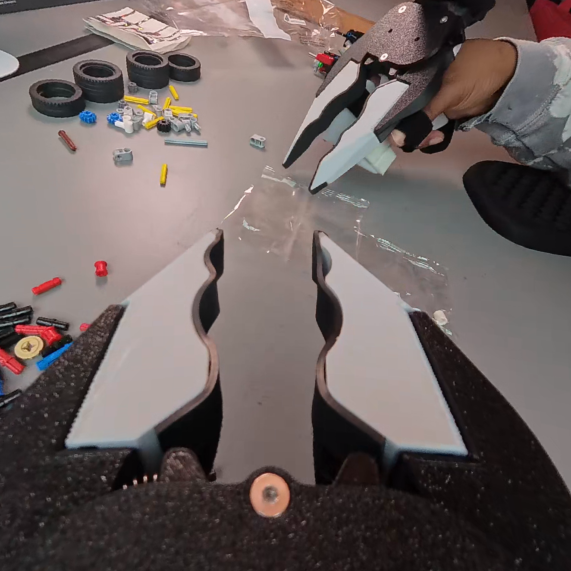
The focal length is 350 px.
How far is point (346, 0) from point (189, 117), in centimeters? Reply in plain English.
That's roughly 50.3 centimeters.
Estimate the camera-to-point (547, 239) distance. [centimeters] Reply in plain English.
Roughly 33.9 centimeters from the viewpoint.
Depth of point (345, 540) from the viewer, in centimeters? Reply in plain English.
Roughly 4.9 centimeters.
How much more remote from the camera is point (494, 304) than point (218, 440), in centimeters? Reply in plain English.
Looks like 11.1 centimeters.
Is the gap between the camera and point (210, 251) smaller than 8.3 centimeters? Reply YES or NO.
NO
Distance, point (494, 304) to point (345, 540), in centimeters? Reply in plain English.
I get 28.9 centimeters.
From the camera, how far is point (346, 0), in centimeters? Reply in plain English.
62.1 centimeters from the camera.
